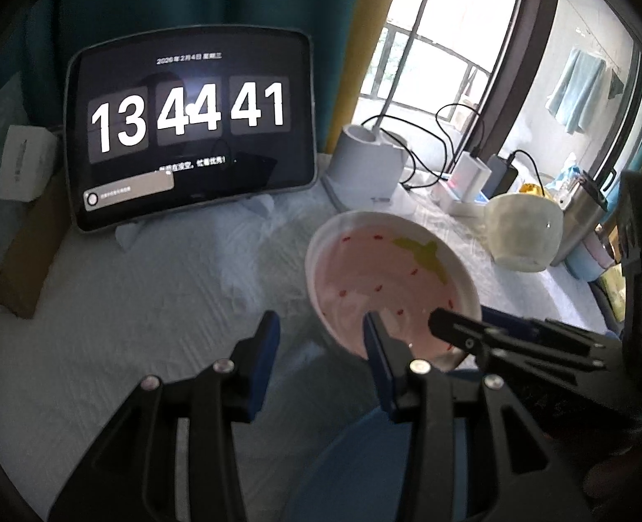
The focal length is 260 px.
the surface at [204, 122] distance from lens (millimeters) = 179
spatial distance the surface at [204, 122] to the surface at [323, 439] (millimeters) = 253
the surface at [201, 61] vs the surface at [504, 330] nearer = surface at [504, 330]
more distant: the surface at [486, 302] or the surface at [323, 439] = surface at [486, 302]
